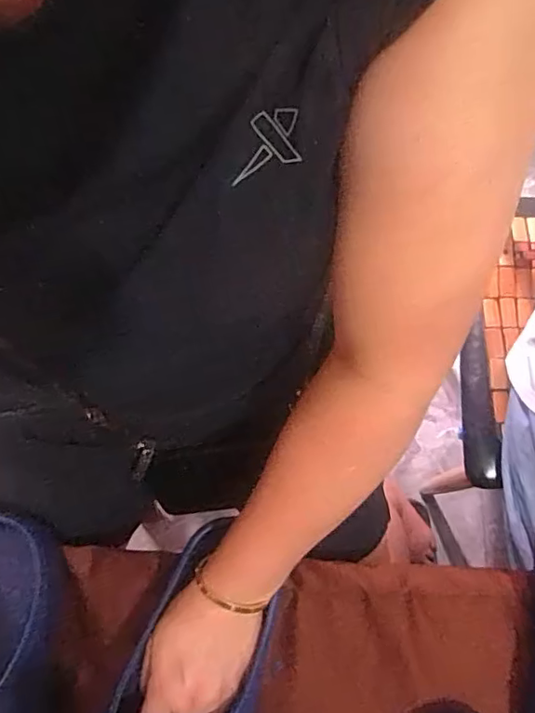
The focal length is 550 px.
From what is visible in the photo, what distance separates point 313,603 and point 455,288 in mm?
325

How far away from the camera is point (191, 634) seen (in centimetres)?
38.9

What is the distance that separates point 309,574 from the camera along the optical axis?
1.560 ft

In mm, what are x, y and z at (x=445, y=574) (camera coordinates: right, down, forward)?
(155, 190, 456)

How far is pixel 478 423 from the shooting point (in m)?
0.694

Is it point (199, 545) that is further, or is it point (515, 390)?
point (515, 390)

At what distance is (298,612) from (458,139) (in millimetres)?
401

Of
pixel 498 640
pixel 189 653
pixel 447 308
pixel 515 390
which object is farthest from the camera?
pixel 515 390

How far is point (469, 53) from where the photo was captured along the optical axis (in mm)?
182

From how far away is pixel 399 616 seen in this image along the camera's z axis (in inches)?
17.59

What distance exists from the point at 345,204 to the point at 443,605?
35.8 centimetres

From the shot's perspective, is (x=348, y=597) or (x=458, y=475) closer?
(x=348, y=597)

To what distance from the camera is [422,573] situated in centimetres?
46.0

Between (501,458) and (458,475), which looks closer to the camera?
(501,458)

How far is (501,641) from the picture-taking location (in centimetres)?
42.7

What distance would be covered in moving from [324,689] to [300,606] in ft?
0.221

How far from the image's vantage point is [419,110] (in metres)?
0.198

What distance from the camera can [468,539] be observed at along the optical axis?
3.441ft

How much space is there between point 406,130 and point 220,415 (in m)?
0.313

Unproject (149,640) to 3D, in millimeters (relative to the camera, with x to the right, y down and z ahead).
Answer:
(-85, 209, 401)

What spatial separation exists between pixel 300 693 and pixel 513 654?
6.98 inches

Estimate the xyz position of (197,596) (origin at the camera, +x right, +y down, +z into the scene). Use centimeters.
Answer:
(-5.1, 17.8, 40.5)

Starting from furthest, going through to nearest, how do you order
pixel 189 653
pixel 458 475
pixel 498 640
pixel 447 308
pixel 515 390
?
pixel 458 475 > pixel 515 390 > pixel 498 640 > pixel 189 653 > pixel 447 308
